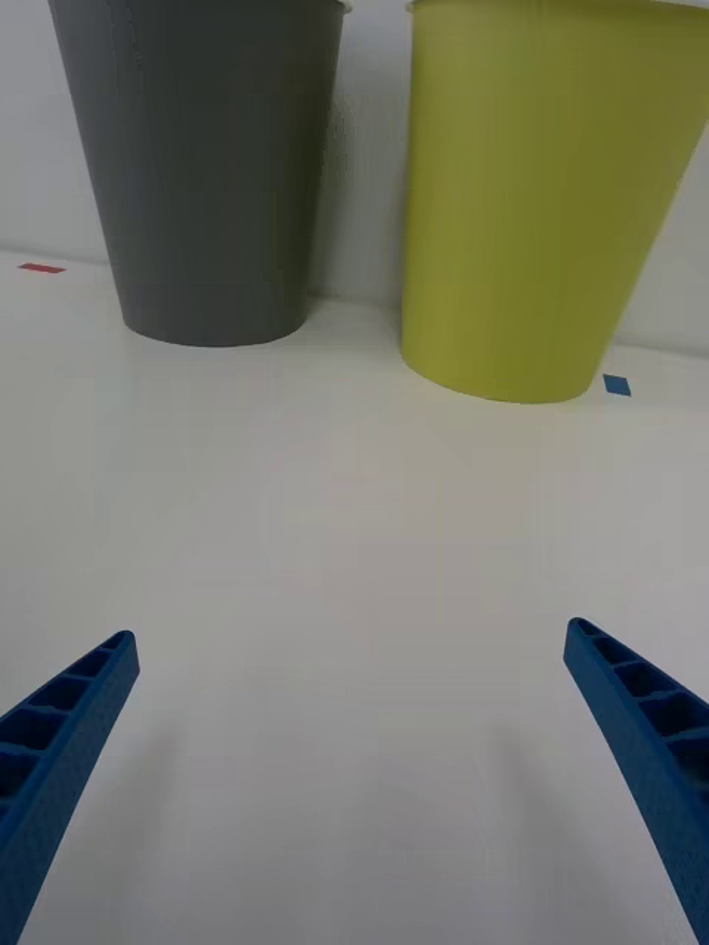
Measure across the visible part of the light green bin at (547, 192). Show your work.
Physical size ~ 16.9 cm
Edge pixels: (406, 196), (671, 204)
Size in the image = sqrt((671 - 406)**2 + (204 - 196)**2) = 265 px
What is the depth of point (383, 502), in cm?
30.3
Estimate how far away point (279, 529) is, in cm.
27.7
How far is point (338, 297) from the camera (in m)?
0.58
